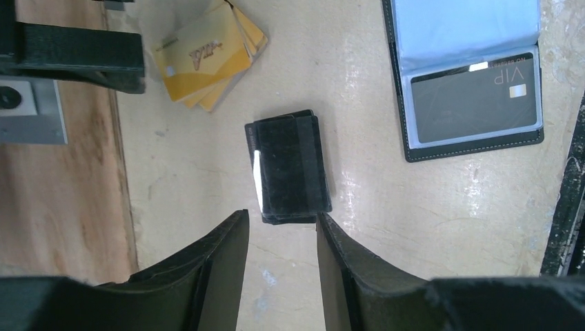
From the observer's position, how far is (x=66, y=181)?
0.340 meters

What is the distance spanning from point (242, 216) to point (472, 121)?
20.1 cm

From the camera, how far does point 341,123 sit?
0.267 m

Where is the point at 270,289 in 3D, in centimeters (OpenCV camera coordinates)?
(-2.9, 13.4, 32.4)

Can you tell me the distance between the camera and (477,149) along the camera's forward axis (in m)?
0.241

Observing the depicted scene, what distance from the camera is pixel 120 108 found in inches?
12.46

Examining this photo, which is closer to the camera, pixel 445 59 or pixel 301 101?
pixel 445 59

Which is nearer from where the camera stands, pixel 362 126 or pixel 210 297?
pixel 210 297

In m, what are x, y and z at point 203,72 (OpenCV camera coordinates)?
(-0.083, -0.084, 0.262)

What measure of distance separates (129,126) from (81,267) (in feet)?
0.646

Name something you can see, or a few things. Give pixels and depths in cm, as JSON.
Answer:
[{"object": "plain black pouch", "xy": [289, 165], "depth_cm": 26.1}]

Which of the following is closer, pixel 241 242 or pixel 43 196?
pixel 241 242

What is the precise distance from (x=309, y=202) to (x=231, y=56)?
14.3 cm

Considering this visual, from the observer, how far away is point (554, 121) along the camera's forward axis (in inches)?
9.01

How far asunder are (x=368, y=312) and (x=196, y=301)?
1.62 inches

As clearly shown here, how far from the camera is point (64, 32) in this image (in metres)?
0.147

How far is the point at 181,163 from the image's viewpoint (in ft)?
1.030

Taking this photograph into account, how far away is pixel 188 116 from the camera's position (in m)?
0.300
